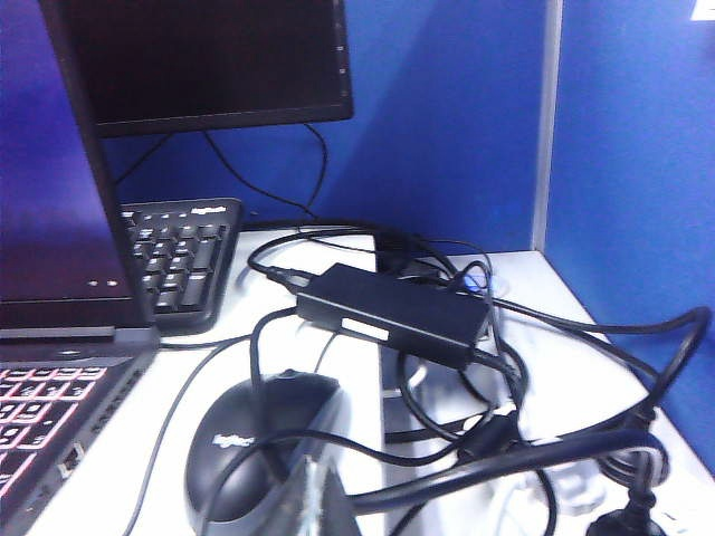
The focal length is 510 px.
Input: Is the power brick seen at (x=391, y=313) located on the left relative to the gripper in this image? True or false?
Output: false
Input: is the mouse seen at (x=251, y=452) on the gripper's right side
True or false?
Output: false
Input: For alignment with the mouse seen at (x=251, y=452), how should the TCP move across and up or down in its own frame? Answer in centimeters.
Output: left by 3.9 cm, down by 9.3 cm
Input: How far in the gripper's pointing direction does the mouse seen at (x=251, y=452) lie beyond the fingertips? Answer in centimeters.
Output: 7.5 cm
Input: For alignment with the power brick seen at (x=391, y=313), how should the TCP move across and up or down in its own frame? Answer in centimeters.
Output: right by 2.3 cm, down by 12.8 cm
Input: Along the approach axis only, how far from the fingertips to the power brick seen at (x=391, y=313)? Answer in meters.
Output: 0.219 m
